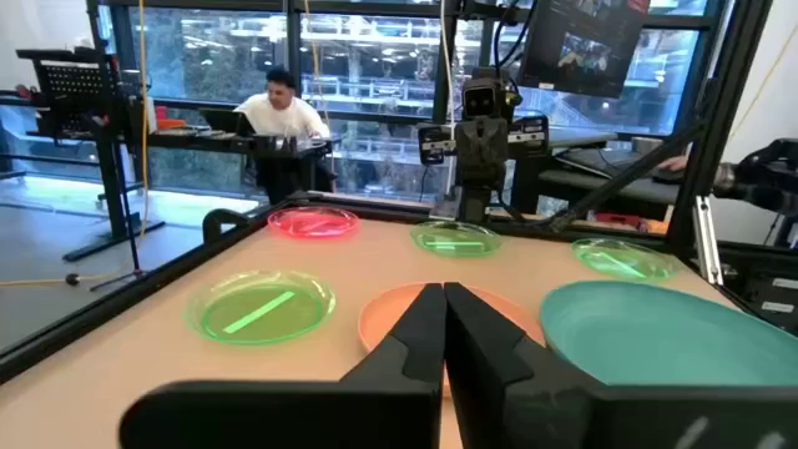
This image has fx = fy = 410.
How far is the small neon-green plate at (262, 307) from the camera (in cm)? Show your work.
True span ≈ 16.2 cm
Opposite edges: (186, 310), (334, 306)
Span in pixels = √((334 − 186)² + (310 − 306)²) = 148 px
Distance from the camera = focal length × true span ÷ span in pixels = 410 × 16.2 ÷ 148 = 44.9 cm
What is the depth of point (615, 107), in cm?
318.0
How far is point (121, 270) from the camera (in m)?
2.378
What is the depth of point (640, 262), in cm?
64.6
